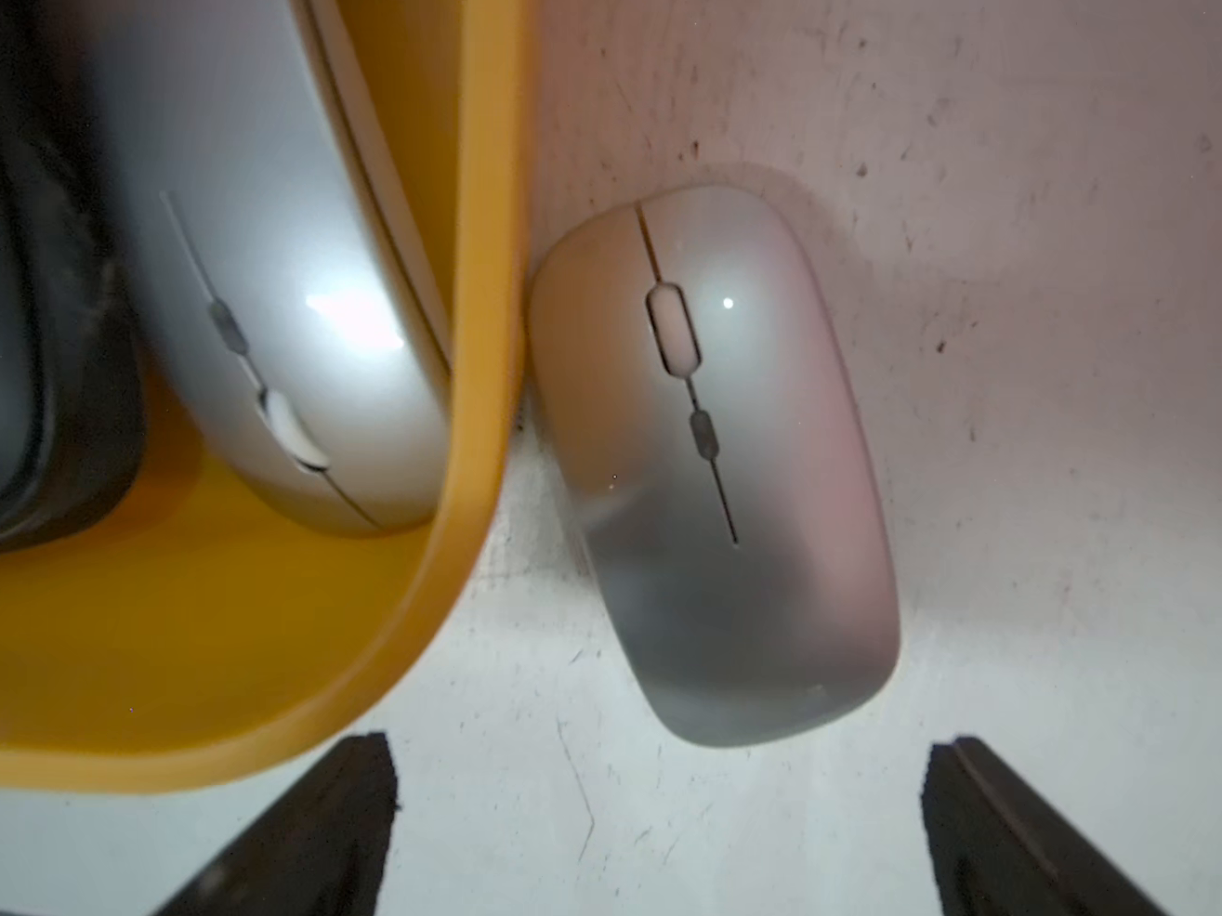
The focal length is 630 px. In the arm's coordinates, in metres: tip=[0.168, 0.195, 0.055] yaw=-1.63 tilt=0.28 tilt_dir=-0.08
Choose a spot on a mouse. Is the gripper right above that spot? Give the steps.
Mouse: pixel (692, 384)
Spot straight below the gripper: (678, 664)
Gap right in the picture: about 0.002 m
Gap up in the picture: about 0.052 m
Picture right, in the arm's axes = (cos(yaw), sin(yaw)) = (cos(-1.63), sin(-1.63)) = (-0.059, -0.998)
Picture up, in the arm's axes = (-sin(yaw), cos(yaw)) = (0.998, -0.059)
Move = gap right * picture right + gap up * picture up = 0.002 * (-0.059, -0.998) + 0.052 * (0.998, -0.059) = (0.052, -0.005) m
Goal = tip + move = (0.168, 0.195) + (0.052, -0.005) = (0.220, 0.190) m
Length of the move = sqrt(0.052^2 + (-0.005)^2) = 0.052 m
Lined up (within 0.02 m)? 0.052 >= 0.02, so no
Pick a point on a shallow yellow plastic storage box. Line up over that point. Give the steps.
Shallow yellow plastic storage box: pixel (165, 650)
Spot straight below the gripper: (678, 664)
Gap right in the picture: about -0.080 m
Gap up in the picture: about 0.015 m
Picture right, in the arm's axes = (cos(yaw), sin(yaw)) = (cos(-1.63), sin(-1.63)) = (-0.059, -0.998)
Picture up, in the arm's axes = (-sin(yaw), cos(yaw)) = (0.998, -0.059)
Move = gap right * picture right + gap up * picture up = -0.080 * (-0.059, -0.998) + 0.015 * (0.998, -0.059) = (0.020, 0.079) m
Goal = tip + move = (0.168, 0.195) + (0.020, 0.079) = (0.188, 0.274) m
Length of the move = sqrt(0.020^2 + 0.079^2) = 0.081 m
Lined up already (within 0.02 m)? 0.081 >= 0.02, so no
